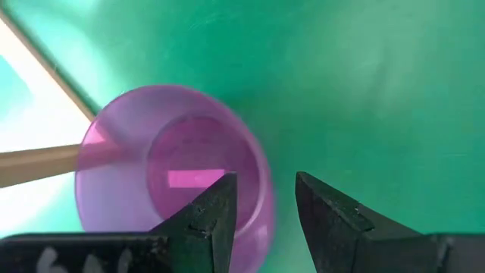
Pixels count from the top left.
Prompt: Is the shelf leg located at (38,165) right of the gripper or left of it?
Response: Left

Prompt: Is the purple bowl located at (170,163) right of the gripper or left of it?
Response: Left

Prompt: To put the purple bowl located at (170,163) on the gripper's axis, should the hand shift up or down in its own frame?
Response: Down

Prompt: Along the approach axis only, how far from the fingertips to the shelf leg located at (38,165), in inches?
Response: 1.3 inches

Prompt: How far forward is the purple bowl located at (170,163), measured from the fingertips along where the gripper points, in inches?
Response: 2.4 inches

